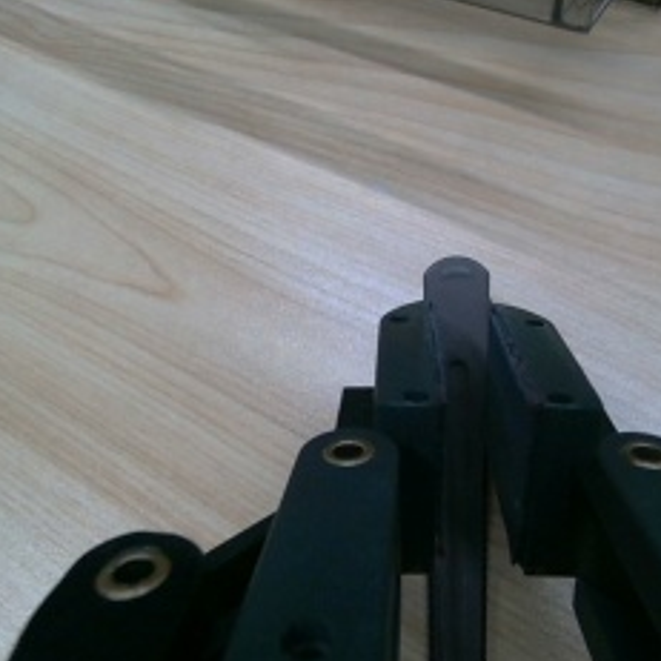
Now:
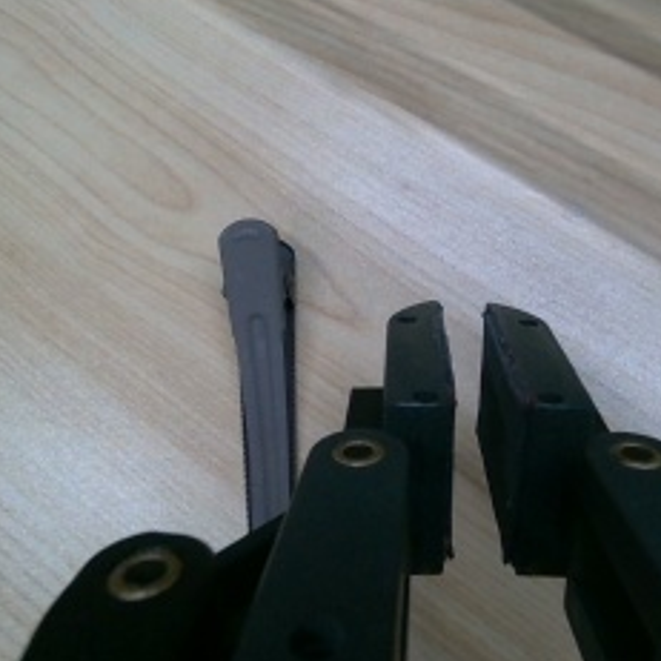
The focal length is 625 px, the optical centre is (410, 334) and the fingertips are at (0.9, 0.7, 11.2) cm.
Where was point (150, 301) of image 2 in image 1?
out of view
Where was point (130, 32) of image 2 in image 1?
[1, 97]
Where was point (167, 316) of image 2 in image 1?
out of view
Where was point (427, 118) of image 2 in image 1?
[250, 134]
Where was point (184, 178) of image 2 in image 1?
[30, 199]
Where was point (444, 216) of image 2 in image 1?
[260, 204]
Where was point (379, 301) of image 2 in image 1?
[195, 277]
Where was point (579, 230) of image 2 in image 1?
[379, 202]
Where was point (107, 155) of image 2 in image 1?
out of view
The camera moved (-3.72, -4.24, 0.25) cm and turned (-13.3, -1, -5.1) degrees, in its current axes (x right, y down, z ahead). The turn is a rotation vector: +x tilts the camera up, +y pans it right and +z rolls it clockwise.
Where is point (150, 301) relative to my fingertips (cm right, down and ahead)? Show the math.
Match in image 1: out of view, so can't triangulate
Depth by eye ~ 13.5 cm
Right of the camera = (x - centre x) * depth / focal length = (150 - 410) * 13.5 / 625 = -5.6 cm
Down from the camera = (y - centre y) * depth / focal length = (301 - 334) * 13.5 / 625 = -0.7 cm
From the fingertips = (right, down, depth) - fingertips = (-5.6, -0.7, 13.5) - (0.9, 0.7, 11.2) = (-6.5, -1.4, 2.3) cm
Would the fingertips close on that exact spot? no
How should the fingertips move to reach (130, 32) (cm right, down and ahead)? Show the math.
Match in image 1: (1, 97)
Lens distortion: small
Without the rotation = (1, 97) rotated by (13.3, 1, 5.1) degrees = (-5, -126)
Shift in y = -126 - 32 = -158 px
Pixels from centre = -126 - 334 = -460 px
Depth = (focal length * move down - pixels from centre * move ahead) / shift = (625 * (-4.24) - (-460) * 0.25) / (-158) = (-2650 - (-115)) / (-158) = -2535 / (-158) = 16.0 cm
Right of the camera = (x - centre x) * depth / focal length = (130 - 410) * 16.0 / 625 = -7.2 cm
Down from the camera = (y - centre y) * depth / focal length = (32 - 334) * 16.0 / 625 = -7.7 cm
From the fingertips = (right, down, depth) - fingertips = (-7.2, -7.7, 16.0) - (0.9, 0.7, 11.2) = (-8.1, -8.4, 4.8) cm
Would the fingertips close on that exact spot? no
